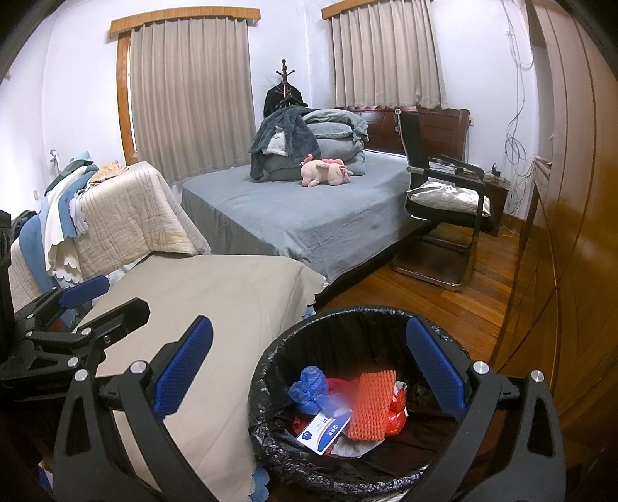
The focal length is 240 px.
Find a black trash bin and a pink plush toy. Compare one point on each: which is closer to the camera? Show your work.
Black trash bin: at (348, 342), depth ≈ 42.5 cm
Pink plush toy: at (329, 171), depth ≈ 133.5 cm
Comparison: 42.5 < 133.5
Closer to the camera: black trash bin
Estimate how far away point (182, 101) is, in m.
1.900
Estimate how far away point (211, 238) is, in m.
1.506
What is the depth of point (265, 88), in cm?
248.1
